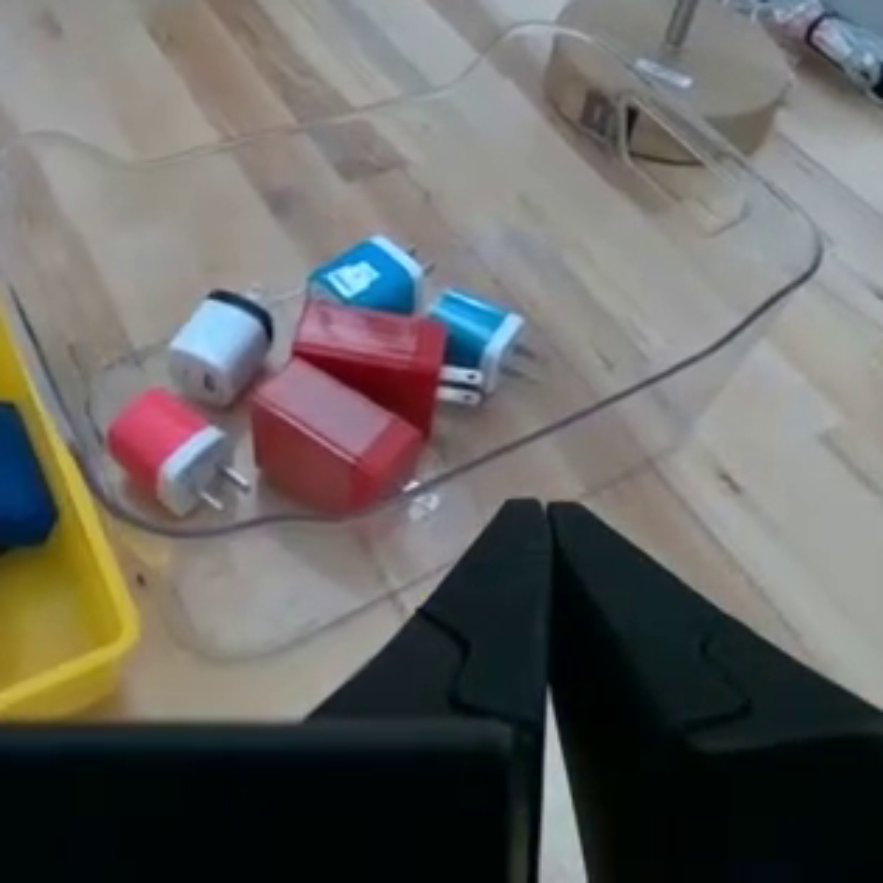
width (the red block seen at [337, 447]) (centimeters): 5.9
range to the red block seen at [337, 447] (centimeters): 30.6
